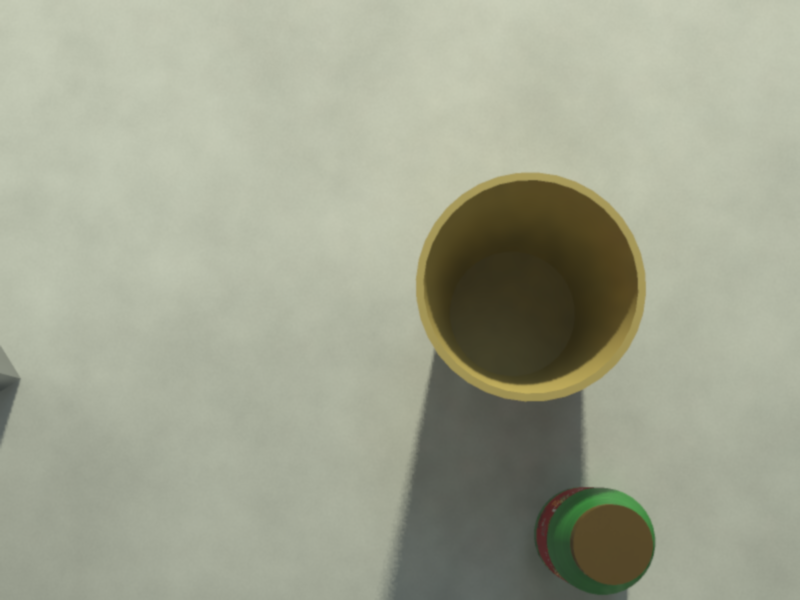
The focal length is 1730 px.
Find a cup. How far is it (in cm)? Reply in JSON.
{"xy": [530, 286], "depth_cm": 77.2}
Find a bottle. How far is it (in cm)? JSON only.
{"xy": [595, 539], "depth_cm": 65.1}
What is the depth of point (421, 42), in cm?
78.8
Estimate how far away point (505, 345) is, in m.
0.769
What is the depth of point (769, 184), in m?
0.781
